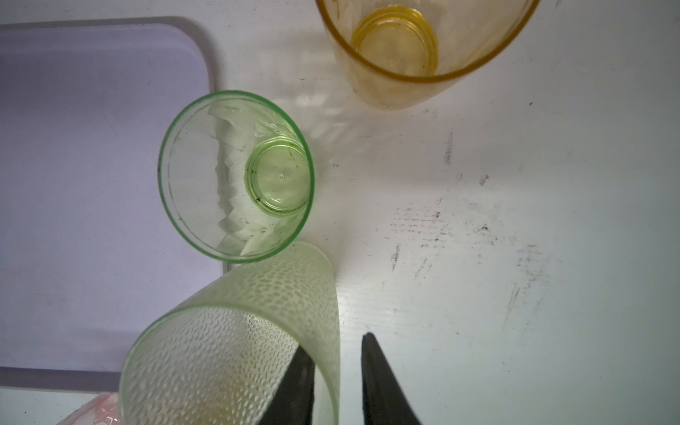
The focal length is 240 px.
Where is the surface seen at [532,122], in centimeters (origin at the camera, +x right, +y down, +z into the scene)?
(13.6, -5.7, 16.8)

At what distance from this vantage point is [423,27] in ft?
0.530

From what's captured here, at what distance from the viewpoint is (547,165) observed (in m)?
0.171

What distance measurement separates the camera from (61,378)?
21.3 centimetres

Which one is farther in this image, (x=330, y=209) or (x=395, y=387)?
(x=330, y=209)

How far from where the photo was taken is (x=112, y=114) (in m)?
0.182

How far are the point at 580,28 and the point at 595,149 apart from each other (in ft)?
0.251

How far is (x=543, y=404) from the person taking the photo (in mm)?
196

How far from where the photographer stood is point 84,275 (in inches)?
7.91

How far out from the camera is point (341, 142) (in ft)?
0.580

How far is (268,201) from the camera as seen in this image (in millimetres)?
185

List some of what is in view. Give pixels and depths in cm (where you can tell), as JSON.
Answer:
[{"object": "yellow-amber tumbler", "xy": [404, 55], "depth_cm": 16.5}, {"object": "clear bright green tumbler", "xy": [236, 176]}, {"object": "pale frosted green dimpled tumbler", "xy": [227, 350]}]

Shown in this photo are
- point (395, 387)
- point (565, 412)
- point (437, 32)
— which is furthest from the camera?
point (565, 412)

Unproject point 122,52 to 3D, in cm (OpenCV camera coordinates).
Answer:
(-16.0, -10.7, 17.5)

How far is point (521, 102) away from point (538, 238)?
0.094 m

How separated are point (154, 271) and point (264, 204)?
10.8 centimetres

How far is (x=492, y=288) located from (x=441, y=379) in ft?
0.274

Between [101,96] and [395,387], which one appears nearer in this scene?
[395,387]
